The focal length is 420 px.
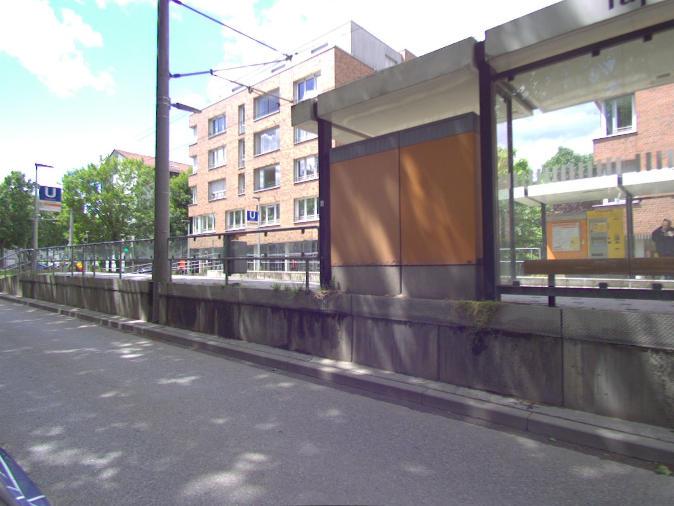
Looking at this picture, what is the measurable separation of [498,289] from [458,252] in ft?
1.81

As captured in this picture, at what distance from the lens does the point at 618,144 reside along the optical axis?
1710 centimetres

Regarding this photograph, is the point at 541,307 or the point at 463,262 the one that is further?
the point at 463,262

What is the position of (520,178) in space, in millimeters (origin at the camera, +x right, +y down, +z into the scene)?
(1757, -687, 4032)

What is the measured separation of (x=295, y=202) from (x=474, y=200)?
26.2m

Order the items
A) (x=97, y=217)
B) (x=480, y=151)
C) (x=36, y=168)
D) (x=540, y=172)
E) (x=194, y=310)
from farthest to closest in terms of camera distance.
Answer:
1. (x=97, y=217)
2. (x=36, y=168)
3. (x=194, y=310)
4. (x=480, y=151)
5. (x=540, y=172)

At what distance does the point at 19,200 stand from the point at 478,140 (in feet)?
265

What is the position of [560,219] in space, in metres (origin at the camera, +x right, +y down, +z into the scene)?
(2.04, -0.30, 3.84)

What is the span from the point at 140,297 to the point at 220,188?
93.7ft

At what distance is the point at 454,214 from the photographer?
444cm

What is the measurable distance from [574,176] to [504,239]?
820 millimetres

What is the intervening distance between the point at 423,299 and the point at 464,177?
4.38 feet

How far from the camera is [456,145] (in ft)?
14.6

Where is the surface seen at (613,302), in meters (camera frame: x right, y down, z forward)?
(2.64, 0.46, 4.01)

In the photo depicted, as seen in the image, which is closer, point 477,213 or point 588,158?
point 588,158

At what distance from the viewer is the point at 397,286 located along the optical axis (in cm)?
489

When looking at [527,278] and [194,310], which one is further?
[194,310]

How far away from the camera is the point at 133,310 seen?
940 cm

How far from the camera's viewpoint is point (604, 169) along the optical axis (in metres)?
3.61

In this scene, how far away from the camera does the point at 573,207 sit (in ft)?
12.2

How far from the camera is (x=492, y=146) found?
415 cm

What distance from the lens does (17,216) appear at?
64.6m

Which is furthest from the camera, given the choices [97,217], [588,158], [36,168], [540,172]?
[97,217]
